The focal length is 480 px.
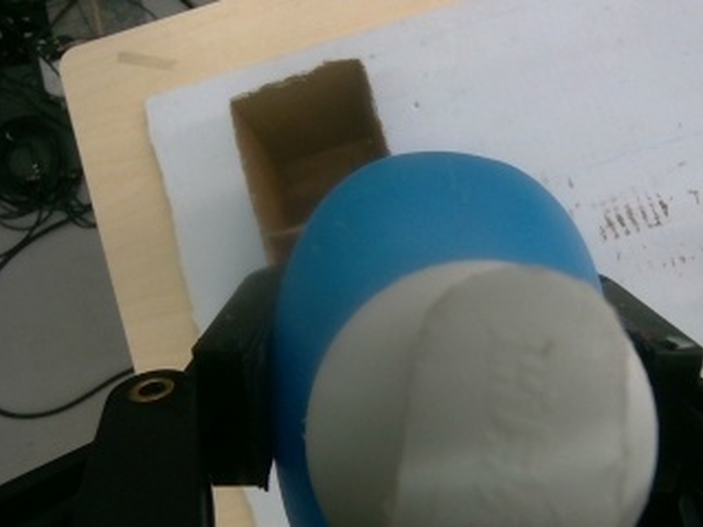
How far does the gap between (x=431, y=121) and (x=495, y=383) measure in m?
0.461

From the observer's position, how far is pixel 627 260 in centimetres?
45.5

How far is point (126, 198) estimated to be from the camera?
1.687 feet

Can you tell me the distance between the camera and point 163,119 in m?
0.509

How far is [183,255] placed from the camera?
1.633 ft

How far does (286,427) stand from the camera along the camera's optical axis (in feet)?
0.257

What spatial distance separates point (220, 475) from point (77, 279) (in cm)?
128.5

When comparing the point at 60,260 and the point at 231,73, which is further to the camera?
the point at 60,260

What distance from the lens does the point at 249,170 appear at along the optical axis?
33.3 centimetres

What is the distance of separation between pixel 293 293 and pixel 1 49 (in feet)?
5.058

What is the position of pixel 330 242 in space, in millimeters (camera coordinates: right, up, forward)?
(-3, 3, 80)

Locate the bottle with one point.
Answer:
(427, 242)

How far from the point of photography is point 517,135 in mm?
472

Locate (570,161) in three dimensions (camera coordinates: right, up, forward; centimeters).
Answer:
(21.9, 10.2, 46.6)

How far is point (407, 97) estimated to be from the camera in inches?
19.09

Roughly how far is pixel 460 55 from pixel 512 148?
11.0 centimetres

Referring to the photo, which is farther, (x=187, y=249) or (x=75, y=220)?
(x=75, y=220)

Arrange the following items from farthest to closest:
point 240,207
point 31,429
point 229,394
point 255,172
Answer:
1. point 31,429
2. point 240,207
3. point 255,172
4. point 229,394
